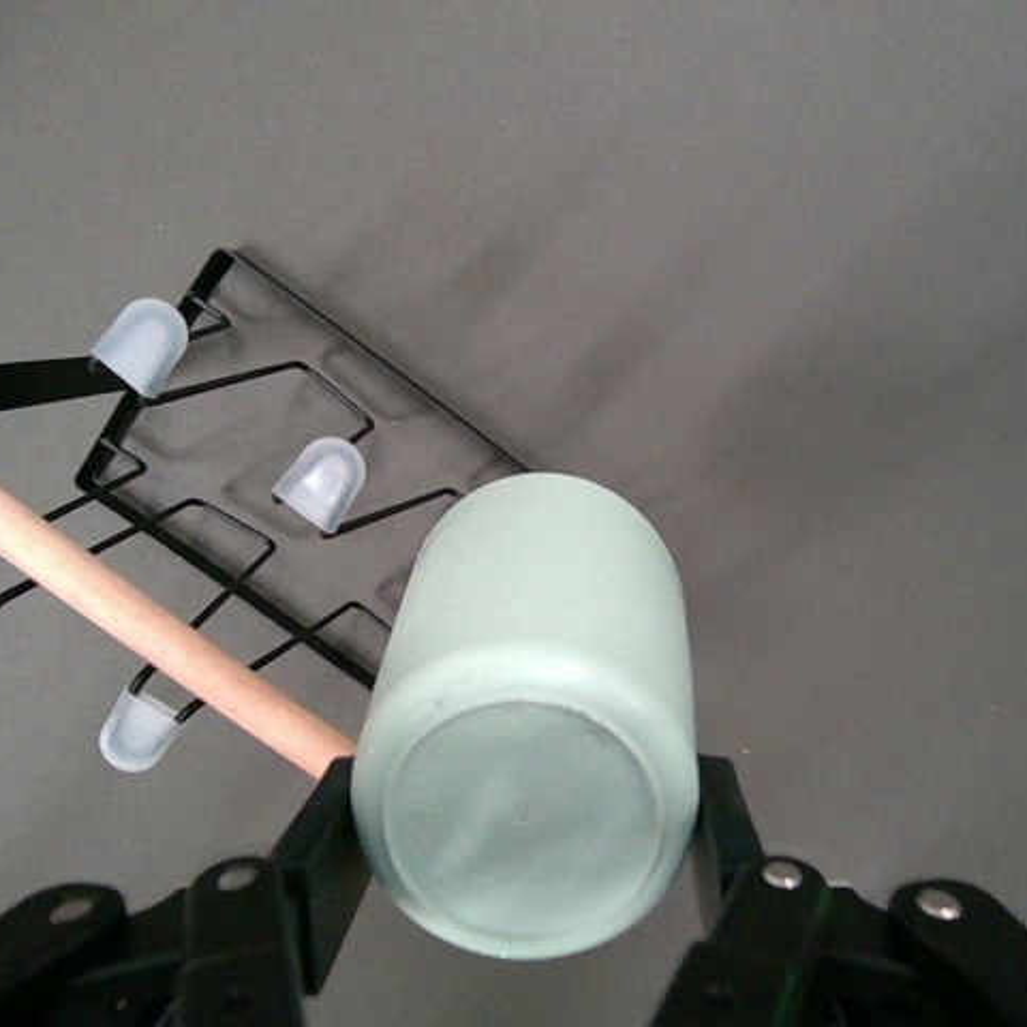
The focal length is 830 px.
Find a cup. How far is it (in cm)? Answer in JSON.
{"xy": [531, 717], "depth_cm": 12.5}
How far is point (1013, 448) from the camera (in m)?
0.387
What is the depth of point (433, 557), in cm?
18.3
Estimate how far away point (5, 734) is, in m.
0.408
